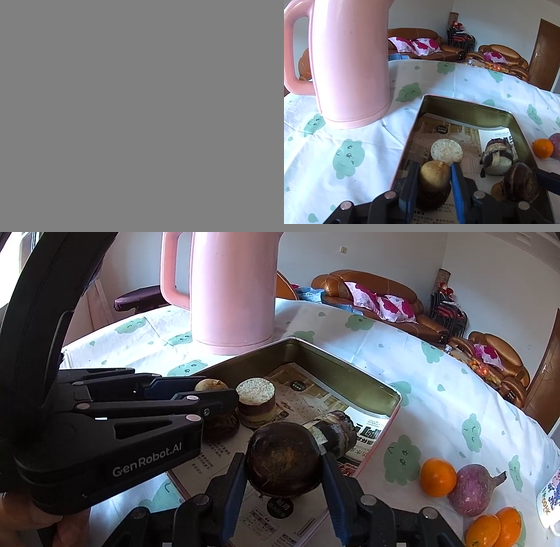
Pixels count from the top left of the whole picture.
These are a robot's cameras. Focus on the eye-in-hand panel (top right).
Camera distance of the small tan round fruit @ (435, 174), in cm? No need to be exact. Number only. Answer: 10
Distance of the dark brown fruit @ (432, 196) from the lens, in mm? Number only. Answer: 110
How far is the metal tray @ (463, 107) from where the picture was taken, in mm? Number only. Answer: 228
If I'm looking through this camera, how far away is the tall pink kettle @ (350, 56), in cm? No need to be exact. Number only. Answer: 17
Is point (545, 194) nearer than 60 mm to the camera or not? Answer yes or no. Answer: no
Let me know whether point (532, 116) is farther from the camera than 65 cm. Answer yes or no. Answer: no
